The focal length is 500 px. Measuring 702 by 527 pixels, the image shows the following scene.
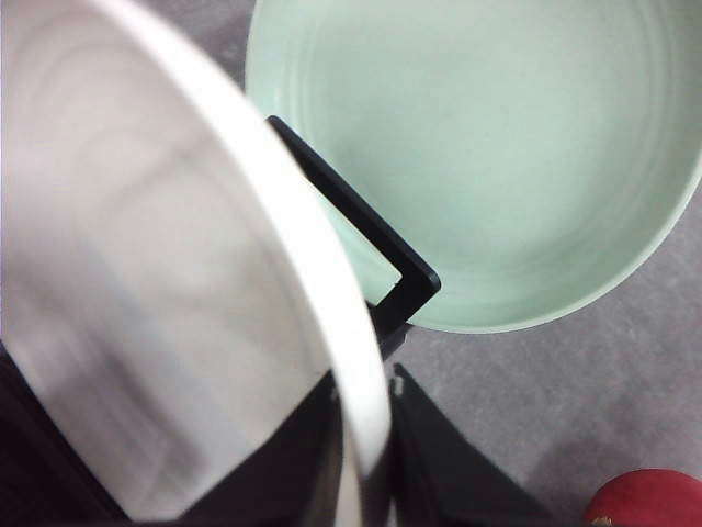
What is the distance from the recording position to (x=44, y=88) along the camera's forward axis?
0.14 meters

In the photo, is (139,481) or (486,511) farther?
(139,481)

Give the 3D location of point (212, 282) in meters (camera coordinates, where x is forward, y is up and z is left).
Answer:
(0.147, -0.006, 0.045)

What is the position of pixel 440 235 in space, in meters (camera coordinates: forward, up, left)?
(0.250, 0.014, -0.038)

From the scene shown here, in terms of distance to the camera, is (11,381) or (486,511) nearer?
(486,511)

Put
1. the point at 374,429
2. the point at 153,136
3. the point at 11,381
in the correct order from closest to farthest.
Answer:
the point at 374,429 → the point at 153,136 → the point at 11,381

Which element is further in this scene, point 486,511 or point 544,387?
point 544,387

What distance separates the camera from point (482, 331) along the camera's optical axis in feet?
0.77

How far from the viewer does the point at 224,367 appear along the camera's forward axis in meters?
0.16

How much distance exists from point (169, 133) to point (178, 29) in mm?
238

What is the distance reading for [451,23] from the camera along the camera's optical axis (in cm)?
22.2

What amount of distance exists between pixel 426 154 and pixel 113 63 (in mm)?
152

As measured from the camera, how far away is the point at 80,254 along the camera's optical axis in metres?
0.17

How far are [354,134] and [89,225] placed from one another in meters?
0.14

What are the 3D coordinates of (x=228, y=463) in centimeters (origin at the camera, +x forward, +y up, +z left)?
(16.7, -6.7, 4.6)

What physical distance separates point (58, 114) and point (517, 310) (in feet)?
0.63

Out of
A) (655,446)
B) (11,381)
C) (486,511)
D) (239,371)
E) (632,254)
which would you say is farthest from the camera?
(655,446)

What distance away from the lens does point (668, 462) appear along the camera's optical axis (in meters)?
0.28

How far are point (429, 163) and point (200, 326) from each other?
0.14m

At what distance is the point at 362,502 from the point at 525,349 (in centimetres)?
21.6

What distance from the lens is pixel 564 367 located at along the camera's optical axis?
0.955ft

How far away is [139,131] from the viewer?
0.14 m

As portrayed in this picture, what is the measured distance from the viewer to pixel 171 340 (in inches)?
6.56
